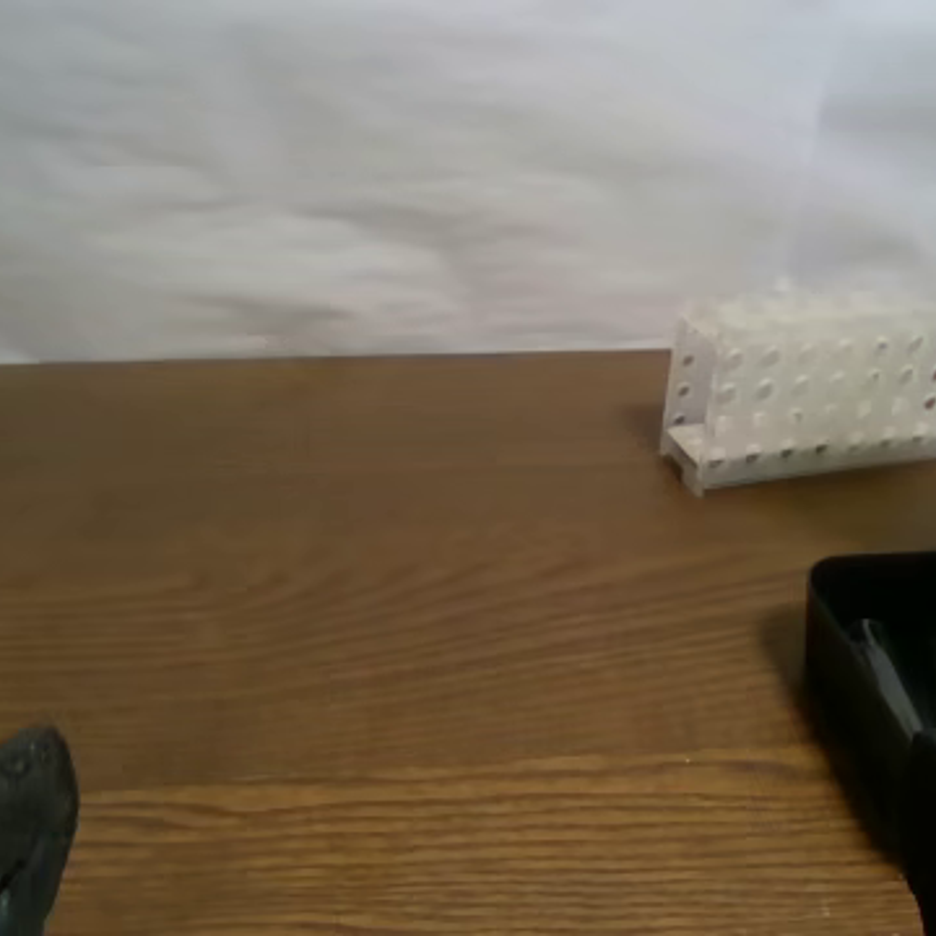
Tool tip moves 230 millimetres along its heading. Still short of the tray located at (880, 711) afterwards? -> no
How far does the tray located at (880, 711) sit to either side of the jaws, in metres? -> Around 0.129 metres right.
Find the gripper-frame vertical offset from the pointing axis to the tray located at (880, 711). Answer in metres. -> Shift 0.131 metres down.
